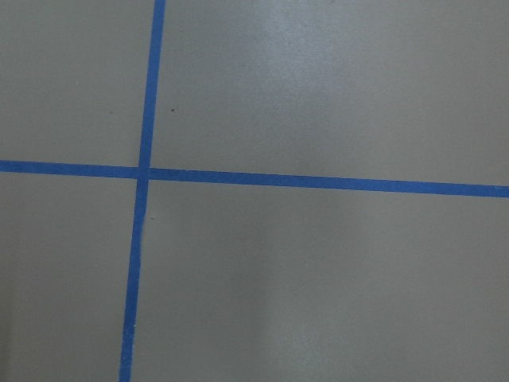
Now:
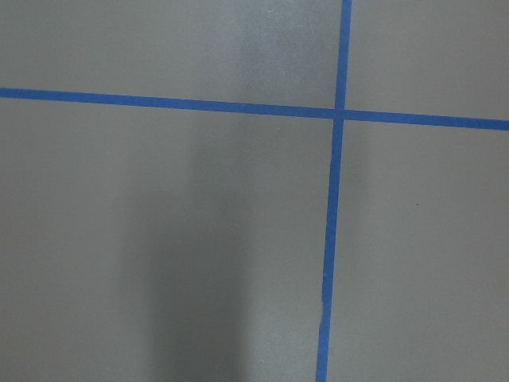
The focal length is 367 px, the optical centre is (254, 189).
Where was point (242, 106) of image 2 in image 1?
[490, 187]
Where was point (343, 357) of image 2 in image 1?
out of view
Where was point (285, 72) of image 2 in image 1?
out of view
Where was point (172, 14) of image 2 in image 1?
[400, 81]
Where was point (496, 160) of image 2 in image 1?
out of view
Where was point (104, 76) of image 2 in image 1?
[327, 155]
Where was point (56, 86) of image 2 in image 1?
[270, 167]
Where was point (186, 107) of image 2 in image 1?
[426, 190]
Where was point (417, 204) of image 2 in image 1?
out of view
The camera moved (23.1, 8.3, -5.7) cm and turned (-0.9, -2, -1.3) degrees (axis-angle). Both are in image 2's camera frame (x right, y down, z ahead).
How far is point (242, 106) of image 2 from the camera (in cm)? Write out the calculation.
Same point in image 1: (490, 187)
Lens distortion: small
Corrected for the turn = (490, 187) rotated by (0.9, 2, 1.3) degrees = (509, 187)
Disparity in x = 509 - 242 = 267 px
Pixels from centre = 509 - 254 = 255 px
Depth = (focal length * move right - pixels from centre * move ahead) / disparity = (367 * 23.1 - 255 * (-5.7)) / 267 = (8477.7 - (-1453.5)) / 267 = 9931.2 / 267 = 37.2 cm
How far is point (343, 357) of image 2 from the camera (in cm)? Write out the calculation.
Same point in image 1: out of view, so can't triangulate
Estimated depth ≈ 35.2 cm
